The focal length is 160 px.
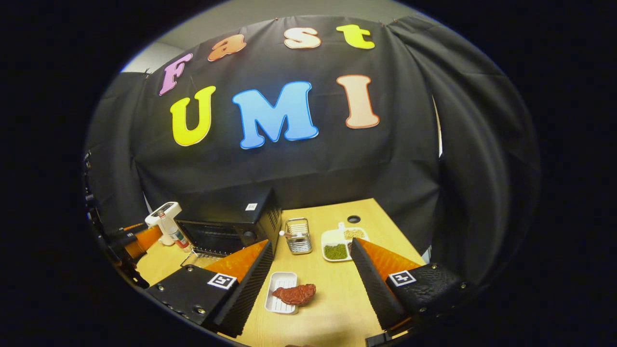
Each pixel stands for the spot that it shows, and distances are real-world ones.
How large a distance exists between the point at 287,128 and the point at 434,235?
1.020m

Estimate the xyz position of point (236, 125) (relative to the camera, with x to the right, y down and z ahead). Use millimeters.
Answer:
(-314, -255, 581)

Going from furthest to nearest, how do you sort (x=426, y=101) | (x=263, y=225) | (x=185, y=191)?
(x=185, y=191) > (x=426, y=101) > (x=263, y=225)

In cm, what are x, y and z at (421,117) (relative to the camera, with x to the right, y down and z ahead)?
(53.3, -32.1, 54.5)

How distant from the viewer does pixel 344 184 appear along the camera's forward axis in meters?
0.685

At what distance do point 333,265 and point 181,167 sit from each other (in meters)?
0.844

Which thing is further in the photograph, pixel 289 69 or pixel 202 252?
pixel 289 69

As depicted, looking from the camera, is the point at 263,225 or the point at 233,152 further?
the point at 233,152

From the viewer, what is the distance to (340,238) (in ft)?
1.555

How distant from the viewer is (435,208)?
0.620 meters

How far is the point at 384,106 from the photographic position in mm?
574

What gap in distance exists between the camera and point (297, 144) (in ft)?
2.047

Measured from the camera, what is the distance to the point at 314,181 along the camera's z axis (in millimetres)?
676

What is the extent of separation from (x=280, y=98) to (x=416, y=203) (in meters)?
0.863

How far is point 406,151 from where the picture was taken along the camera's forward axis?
0.616m

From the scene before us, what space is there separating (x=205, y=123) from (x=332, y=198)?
0.727 meters

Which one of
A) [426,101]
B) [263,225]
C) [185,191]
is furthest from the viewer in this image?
[185,191]

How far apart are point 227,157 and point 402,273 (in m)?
0.721

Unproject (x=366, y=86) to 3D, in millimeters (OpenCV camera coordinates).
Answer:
(254, -464, 547)

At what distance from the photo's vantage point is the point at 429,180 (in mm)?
618

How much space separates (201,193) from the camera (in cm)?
66.2

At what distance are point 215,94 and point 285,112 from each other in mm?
369

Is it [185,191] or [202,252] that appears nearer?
[202,252]
